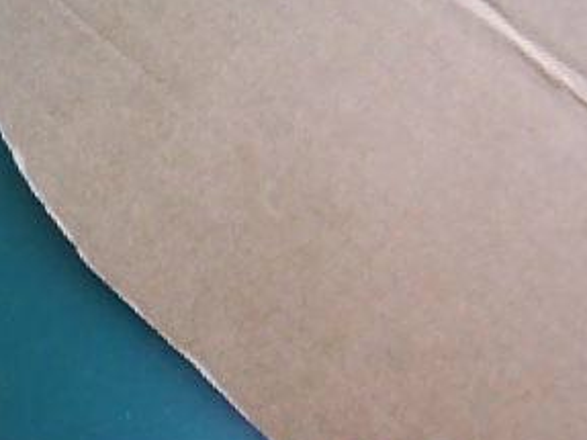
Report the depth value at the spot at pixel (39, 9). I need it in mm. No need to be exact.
249 mm
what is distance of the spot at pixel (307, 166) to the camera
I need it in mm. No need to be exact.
222 mm
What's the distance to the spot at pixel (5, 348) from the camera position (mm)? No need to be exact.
240 mm
